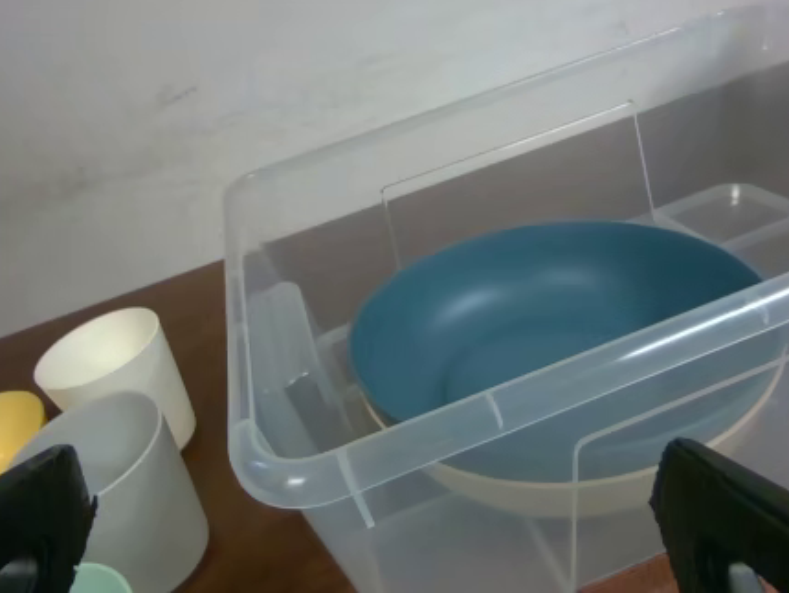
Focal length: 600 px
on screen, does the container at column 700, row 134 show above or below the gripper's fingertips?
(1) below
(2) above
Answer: (2)
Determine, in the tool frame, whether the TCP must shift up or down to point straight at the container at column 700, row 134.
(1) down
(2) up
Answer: (1)
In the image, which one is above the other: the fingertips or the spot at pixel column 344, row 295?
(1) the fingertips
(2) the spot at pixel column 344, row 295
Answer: (2)
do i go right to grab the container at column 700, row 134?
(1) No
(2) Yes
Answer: (2)
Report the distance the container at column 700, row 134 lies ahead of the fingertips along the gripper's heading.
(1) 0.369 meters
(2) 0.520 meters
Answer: (1)
